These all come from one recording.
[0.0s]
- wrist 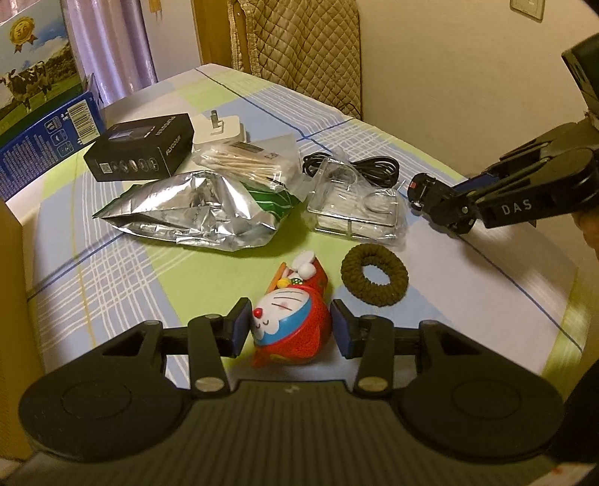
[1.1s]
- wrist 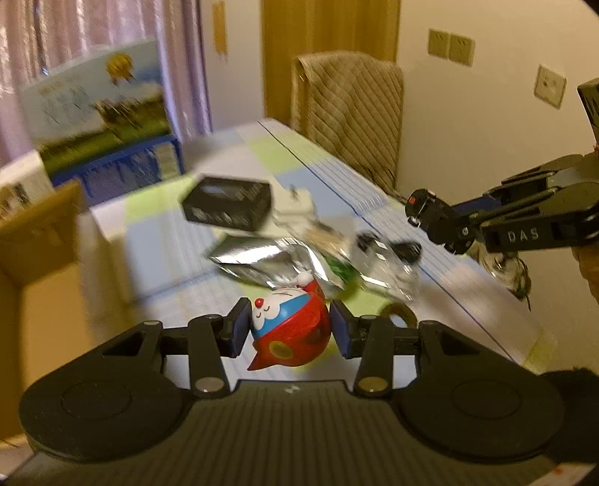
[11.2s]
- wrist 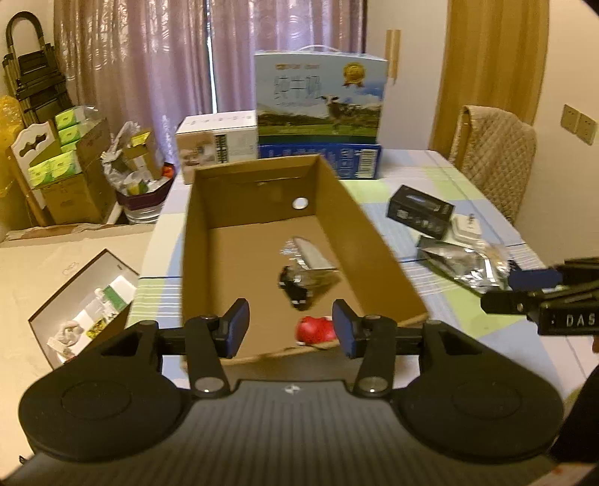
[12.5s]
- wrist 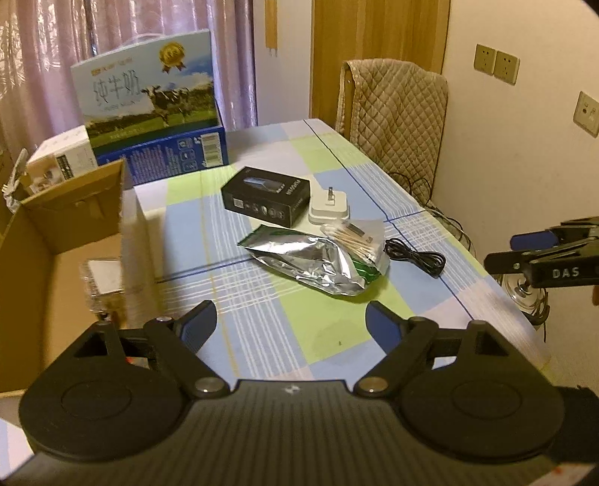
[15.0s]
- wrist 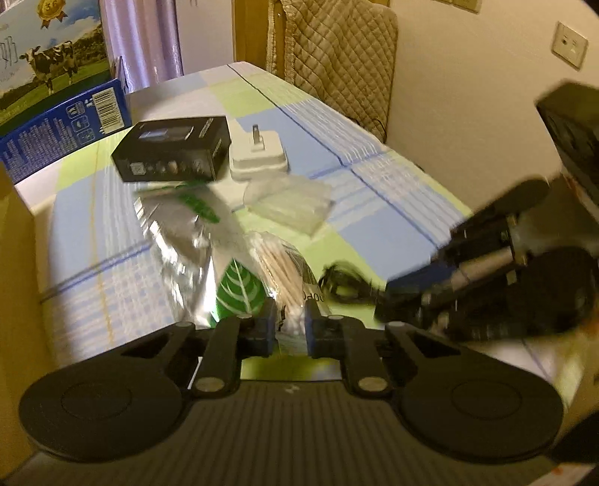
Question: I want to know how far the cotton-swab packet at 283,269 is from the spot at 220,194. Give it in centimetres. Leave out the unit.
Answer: 15.9

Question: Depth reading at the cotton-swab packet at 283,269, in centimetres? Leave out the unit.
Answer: 15.5

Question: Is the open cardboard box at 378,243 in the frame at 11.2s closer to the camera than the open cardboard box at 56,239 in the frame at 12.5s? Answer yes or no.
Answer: yes

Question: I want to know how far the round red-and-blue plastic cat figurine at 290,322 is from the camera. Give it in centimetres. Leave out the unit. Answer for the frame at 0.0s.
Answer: 12.9

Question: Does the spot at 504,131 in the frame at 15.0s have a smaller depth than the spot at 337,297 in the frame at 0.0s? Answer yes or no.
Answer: no

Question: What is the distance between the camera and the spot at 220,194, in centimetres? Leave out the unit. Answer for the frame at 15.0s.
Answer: 28.4

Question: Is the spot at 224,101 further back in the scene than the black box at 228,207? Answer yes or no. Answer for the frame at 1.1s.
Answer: yes

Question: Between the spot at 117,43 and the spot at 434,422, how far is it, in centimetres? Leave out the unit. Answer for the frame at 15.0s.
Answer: 150.5

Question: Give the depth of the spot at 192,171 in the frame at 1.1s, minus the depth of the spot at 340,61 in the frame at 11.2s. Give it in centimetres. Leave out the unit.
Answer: 7.9

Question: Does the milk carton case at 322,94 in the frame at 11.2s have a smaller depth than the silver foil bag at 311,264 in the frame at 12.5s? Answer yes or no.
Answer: no

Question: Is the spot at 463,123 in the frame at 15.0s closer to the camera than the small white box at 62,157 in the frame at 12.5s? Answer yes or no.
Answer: no

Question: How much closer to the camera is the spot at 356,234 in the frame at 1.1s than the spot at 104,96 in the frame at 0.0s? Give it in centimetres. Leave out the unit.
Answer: 60.8

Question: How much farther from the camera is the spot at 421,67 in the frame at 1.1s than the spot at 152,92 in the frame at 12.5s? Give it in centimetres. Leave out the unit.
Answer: 31.1

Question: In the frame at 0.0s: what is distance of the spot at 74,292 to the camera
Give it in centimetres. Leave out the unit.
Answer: 19.6

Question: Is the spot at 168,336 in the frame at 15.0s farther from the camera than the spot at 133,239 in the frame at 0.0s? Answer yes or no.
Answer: no

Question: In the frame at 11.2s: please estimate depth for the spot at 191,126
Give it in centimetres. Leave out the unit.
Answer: 57.2

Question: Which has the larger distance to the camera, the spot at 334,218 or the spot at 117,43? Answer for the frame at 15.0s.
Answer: spot at 117,43

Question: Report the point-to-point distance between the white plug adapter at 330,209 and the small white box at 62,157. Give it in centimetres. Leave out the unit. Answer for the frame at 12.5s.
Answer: 54.7

